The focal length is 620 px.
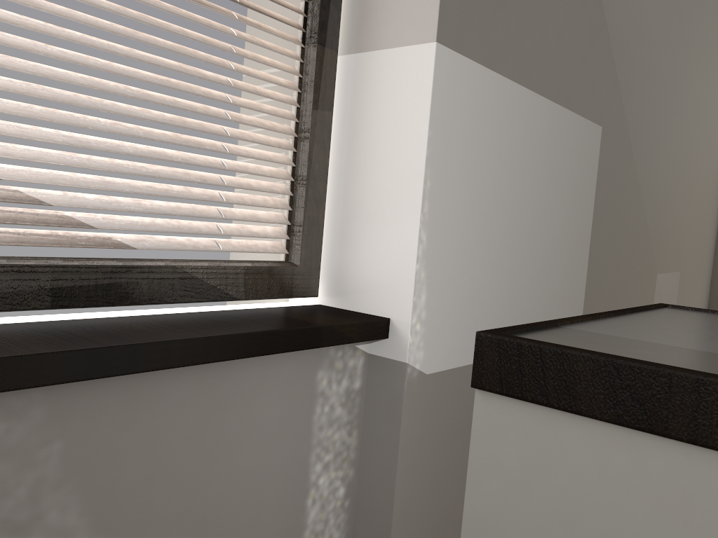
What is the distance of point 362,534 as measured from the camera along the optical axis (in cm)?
150

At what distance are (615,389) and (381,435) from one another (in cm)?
102

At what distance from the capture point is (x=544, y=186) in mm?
1891

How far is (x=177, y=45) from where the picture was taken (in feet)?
4.05

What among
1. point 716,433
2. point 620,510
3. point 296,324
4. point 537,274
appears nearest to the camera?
point 716,433

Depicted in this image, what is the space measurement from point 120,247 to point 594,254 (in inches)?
68.3

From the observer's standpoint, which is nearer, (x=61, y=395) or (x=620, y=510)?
(x=620, y=510)

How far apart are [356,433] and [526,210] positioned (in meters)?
0.82

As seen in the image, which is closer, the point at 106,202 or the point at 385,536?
the point at 106,202

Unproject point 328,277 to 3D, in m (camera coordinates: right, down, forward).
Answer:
(-0.08, 0.02, 1.57)

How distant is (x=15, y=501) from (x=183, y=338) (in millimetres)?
325

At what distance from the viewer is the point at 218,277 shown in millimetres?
1313

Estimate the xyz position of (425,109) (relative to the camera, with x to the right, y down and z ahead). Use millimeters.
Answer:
(148, -356, 1387)

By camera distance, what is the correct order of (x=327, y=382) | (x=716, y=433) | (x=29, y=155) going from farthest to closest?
(x=327, y=382) > (x=29, y=155) > (x=716, y=433)

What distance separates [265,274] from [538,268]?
36.4 inches

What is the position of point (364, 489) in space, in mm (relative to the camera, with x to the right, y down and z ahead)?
(13, 531, 1497)

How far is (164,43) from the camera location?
1.20 m

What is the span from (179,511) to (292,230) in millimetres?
681

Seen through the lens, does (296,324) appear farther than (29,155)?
Yes

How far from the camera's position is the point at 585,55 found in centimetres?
203

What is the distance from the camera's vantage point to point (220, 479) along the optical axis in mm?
1177

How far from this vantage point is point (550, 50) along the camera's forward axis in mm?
1819

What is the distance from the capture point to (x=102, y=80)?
1.13 m
